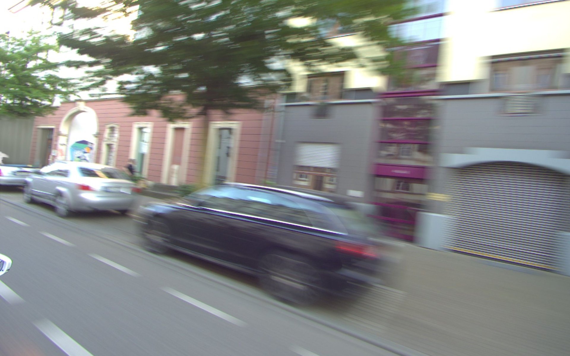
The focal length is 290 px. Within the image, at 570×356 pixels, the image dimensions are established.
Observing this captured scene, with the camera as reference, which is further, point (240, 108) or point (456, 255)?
point (456, 255)

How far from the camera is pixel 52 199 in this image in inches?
300

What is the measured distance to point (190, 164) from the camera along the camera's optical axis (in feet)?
48.7

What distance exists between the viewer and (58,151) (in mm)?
22477

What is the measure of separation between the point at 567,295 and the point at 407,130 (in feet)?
19.9

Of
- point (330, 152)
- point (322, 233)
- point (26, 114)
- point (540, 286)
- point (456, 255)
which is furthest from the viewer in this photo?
point (26, 114)

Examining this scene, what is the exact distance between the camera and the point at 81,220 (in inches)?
296

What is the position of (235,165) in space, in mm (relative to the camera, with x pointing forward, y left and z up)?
(13295, 2308, 910)

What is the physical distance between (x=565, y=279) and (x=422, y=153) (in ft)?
20.8

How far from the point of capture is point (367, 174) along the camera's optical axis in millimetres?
10400

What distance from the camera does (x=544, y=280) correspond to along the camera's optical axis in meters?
6.79

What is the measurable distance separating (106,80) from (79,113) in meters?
16.2

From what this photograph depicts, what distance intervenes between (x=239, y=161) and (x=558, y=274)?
36.8 feet

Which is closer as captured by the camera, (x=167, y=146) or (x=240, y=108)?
(x=240, y=108)

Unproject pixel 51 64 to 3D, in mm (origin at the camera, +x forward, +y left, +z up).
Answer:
(7212, 5778, 2870)

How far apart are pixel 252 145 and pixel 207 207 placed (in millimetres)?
7888

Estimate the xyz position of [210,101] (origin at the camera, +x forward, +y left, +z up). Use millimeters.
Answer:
(7176, 1854, 1997)

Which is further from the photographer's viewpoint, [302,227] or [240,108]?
[240,108]

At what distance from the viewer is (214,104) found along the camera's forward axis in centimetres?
711

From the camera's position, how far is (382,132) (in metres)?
11.7

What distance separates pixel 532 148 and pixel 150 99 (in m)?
11.1

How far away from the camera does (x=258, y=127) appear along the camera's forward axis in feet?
41.8

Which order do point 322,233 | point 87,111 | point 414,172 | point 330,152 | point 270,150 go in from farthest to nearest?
point 87,111
point 270,150
point 330,152
point 414,172
point 322,233
